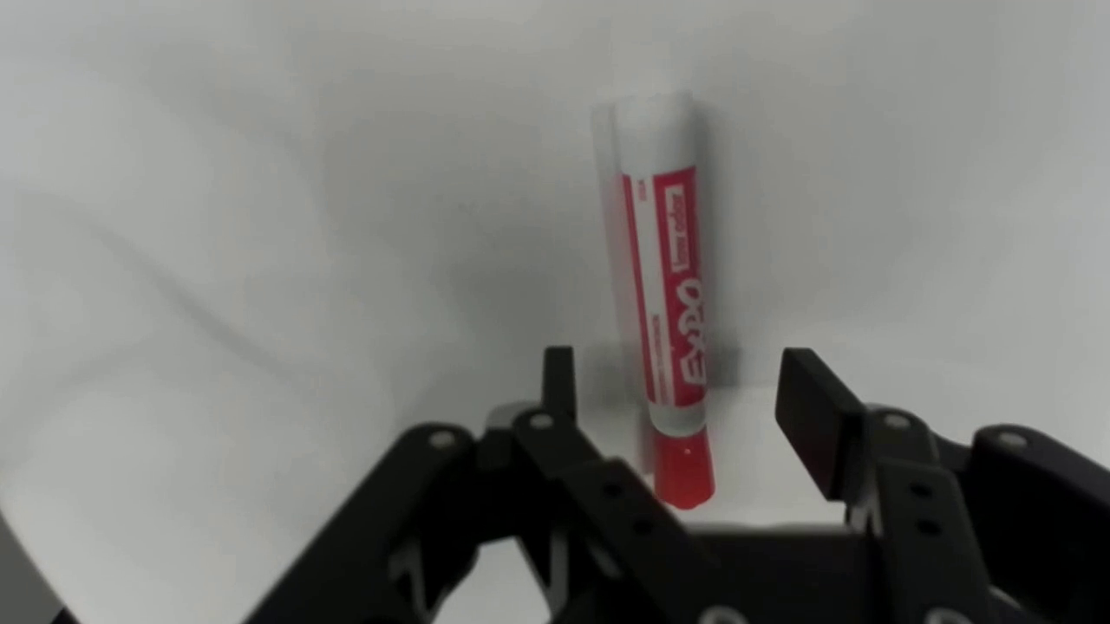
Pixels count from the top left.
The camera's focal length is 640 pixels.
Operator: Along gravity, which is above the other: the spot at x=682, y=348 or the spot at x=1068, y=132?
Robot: the spot at x=682, y=348
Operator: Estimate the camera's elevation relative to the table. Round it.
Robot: 18 cm
